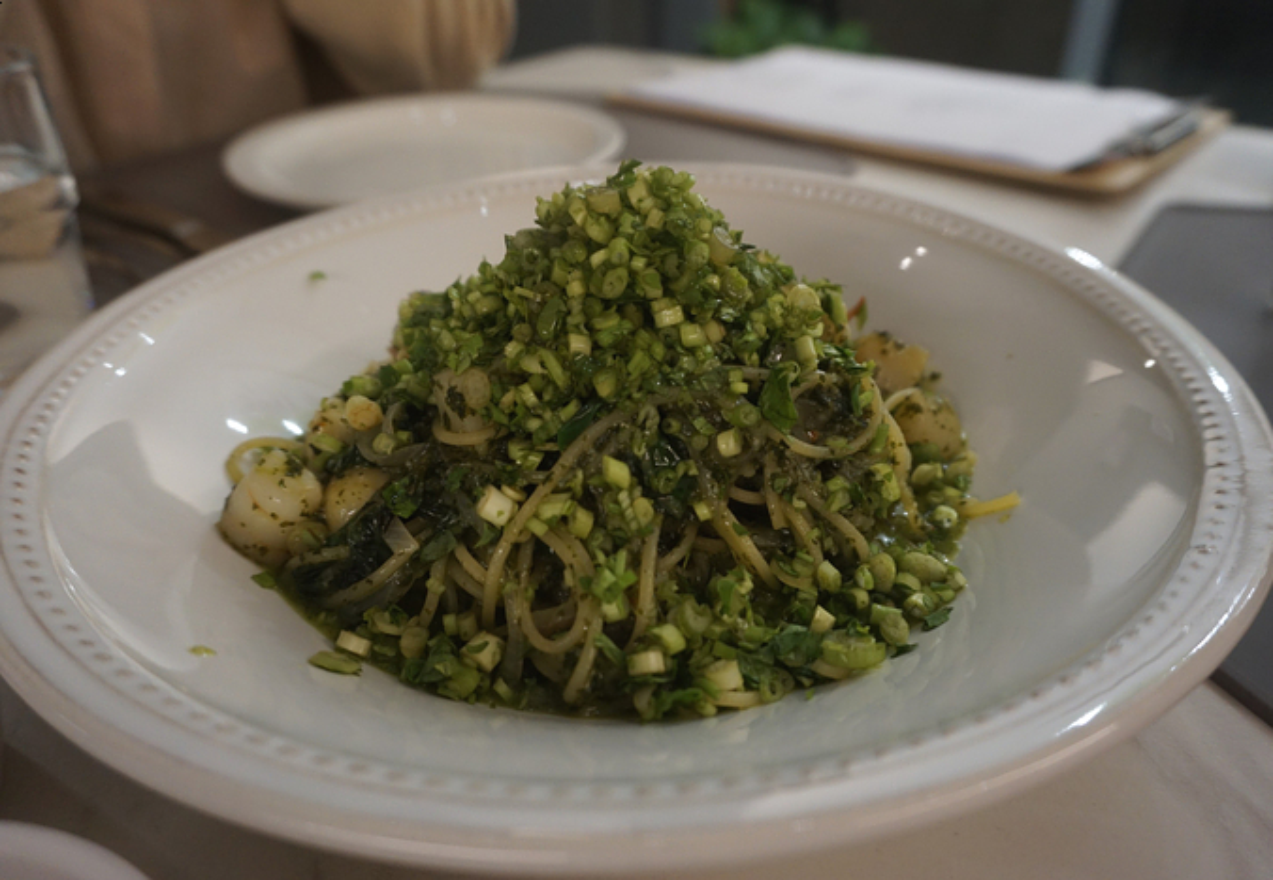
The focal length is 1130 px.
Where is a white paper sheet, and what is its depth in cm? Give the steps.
Position in the image: (921, 104)
Endpoints: (631, 89), (1177, 112)
Size in the image = √((1177 - 631)² + (112 - 89)²) = 546 px
Real size ≈ 26.4 cm
Depth = focal length · real size / size in the image = 1130 · 26.4 / 546 = 54.6 cm
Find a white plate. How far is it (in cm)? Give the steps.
Position in the image: (411, 146)
Endpoints: (223, 164), (618, 127)
Size in the image = √((618 - 223)² + (164 - 127)²) = 397 px
Real size ≈ 17.6 cm
Depth = focal length · real size / size in the image = 1130 · 17.6 / 397 = 50.1 cm
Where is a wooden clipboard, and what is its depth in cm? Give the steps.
Position in the image: (1008, 172)
Endpoints: (607, 98), (1217, 132)
Size in the image = √((1217 - 607)² + (132 - 98)²) = 611 px
Real size ≈ 25.2 cm
Depth = focal length · real size / size in the image = 1130 · 25.2 / 611 = 46.6 cm
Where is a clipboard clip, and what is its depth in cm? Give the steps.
Position in the image: (1153, 136)
Endpoints: (1072, 170), (1206, 108)
Size in the image = √((1206 - 1072)² + (170 - 108)²) = 148 px
Real size ≈ 6.4 cm
Depth = focal length · real size / size in the image = 1130 · 6.4 / 148 = 48.9 cm
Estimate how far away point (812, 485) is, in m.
0.29
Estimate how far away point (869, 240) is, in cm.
34.9
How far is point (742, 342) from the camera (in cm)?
27.6
